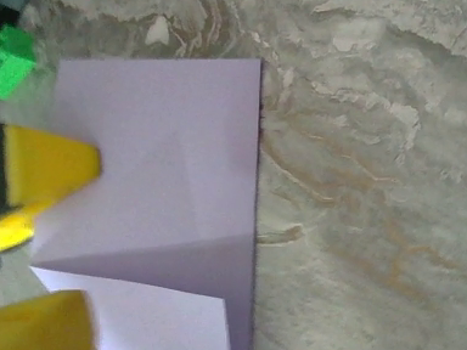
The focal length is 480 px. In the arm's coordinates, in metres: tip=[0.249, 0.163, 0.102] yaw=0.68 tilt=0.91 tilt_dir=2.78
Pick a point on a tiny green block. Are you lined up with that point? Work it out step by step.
Tiny green block: pixel (6, 60)
Spot straight below the gripper: (442, 295)
Offset right in the picture ≈ -0.295 m
Offset up in the picture ≈ 0.164 m
Picture right, in the arm's axes = (cos(yaw), sin(yaw)) = (cos(0.68), sin(0.68)) = (0.778, 0.629)
Picture up, in the arm's axes = (-sin(yaw), cos(yaw)) = (-0.629, 0.778)
Move = offset right × picture right + offset up × picture up = -0.295 × (0.778, 0.629) + 0.164 × (-0.629, 0.778) = (-0.333, -0.058) m
Goal = tip + move = (0.249, 0.163) + (-0.333, -0.058) = (-0.084, 0.105) m
Distance to move = √((-0.333)² + (-0.058)²) = 0.338 m
Lined up (within 0.02 m)? 0.338 ≥ 0.02, so no
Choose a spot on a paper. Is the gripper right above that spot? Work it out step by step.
Paper: pixel (155, 238)
Spot straight below the gripper: (442, 295)
Offset right in the picture ≈ -0.131 m
Offset up in the picture ≈ 0.026 m
Picture right, in the arm's axes = (cos(yaw), sin(yaw)) = (cos(0.68), sin(0.68)) = (0.778, 0.629)
Picture up, in the arm's axes = (-sin(yaw), cos(yaw)) = (-0.629, 0.778)
Move = offset right × picture right + offset up × picture up = -0.131 × (0.778, 0.629) + 0.026 × (-0.629, 0.778) = (-0.118, -0.062) m
Goal = tip + move = (0.249, 0.163) + (-0.118, -0.062) = (0.131, 0.101) m
Distance to move = √((-0.118)² + (-0.062)²) = 0.133 m
Lined up (within 0.02 m)? 0.133 ≥ 0.02, so no
